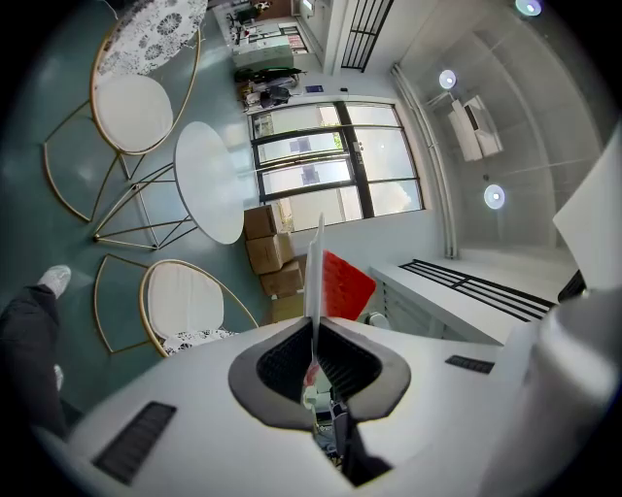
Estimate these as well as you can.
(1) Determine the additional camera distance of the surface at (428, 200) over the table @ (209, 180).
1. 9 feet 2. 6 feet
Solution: 1
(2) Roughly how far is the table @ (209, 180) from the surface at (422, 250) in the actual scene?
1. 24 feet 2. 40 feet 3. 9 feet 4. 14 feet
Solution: 4
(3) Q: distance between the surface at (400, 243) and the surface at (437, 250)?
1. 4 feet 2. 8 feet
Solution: 1
